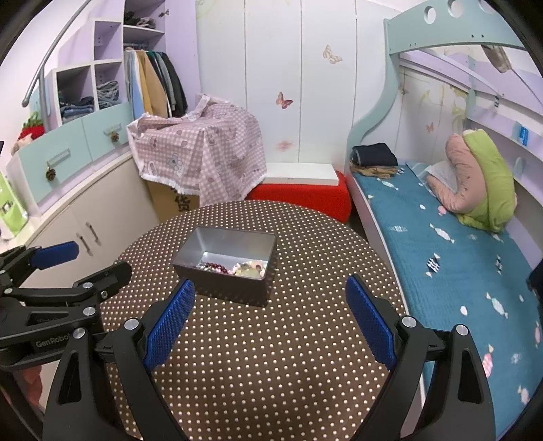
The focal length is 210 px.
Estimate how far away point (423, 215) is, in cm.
95.2
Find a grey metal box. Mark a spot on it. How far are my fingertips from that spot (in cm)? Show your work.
Where the fingertips would meet: at (269, 283), depth ≈ 12.9 cm
Grey metal box: at (225, 247), depth ≈ 37.3 cm
Forward = object depth - fingertip depth = 37.3 - 12.9 = 24.4 cm
Right of the fingertips ≈ -7.9 cm
Down from the fingertips ≈ 0.2 cm
Total distance = √(forward² + right² + down²) = √(24.4² + (-7.9)² + 0.2²) = 25.6 cm
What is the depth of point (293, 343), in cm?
25.4
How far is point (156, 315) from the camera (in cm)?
7.4
